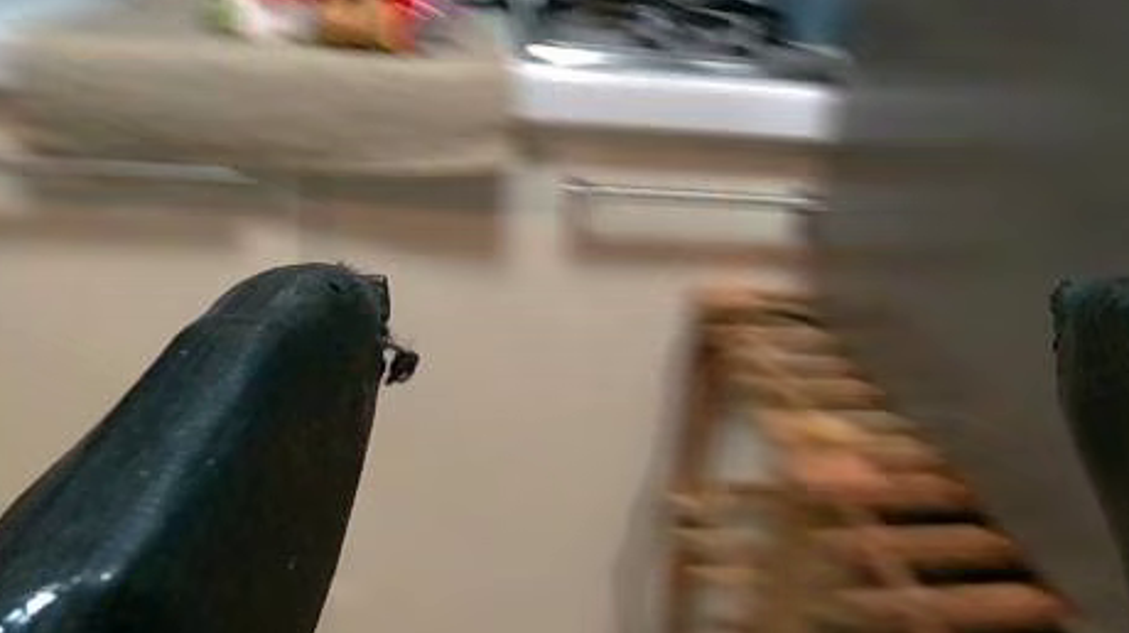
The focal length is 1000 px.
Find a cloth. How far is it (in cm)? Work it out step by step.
Position in the image: (332, 118)
Edge pixels: (13, 65), (509, 107)
Apparent size = sqrt((509 - 13)**2 + (107 - 65)**2) = 498 px
Real size ~ 30.2 cm
Depth = focal length * real size / apparent size = 1000 * 30.2 / 498 = 60.6 cm
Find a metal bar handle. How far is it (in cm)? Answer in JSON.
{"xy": [582, 190], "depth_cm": 69.7}
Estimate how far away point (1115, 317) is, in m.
0.090
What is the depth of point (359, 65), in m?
0.634
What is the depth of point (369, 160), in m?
0.639
